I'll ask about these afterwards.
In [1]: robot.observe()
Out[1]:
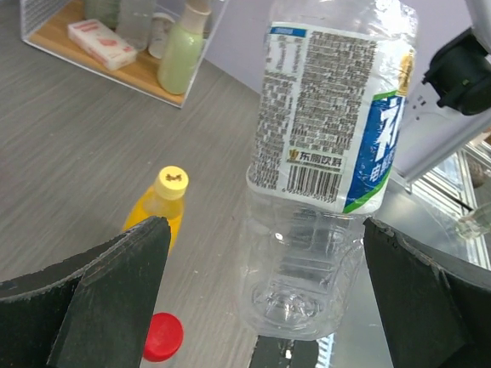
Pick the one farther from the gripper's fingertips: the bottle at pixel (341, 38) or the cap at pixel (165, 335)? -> The cap
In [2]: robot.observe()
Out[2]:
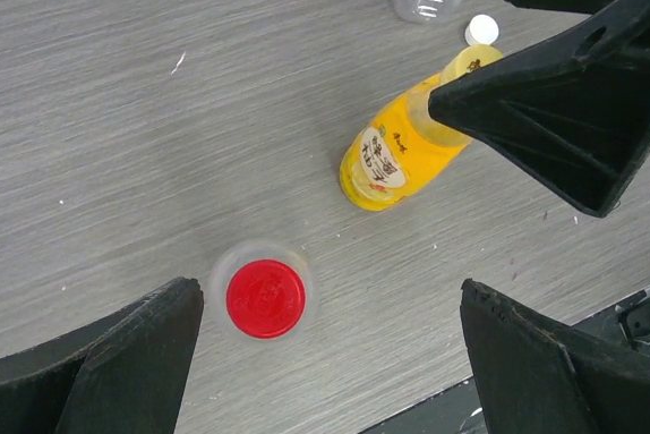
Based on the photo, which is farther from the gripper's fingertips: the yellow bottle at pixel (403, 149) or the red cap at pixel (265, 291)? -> The yellow bottle
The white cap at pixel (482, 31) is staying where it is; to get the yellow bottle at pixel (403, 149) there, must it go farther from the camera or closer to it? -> Farther
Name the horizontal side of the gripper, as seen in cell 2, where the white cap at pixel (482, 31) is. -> Right
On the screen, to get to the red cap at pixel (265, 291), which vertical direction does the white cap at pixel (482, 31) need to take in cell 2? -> Down
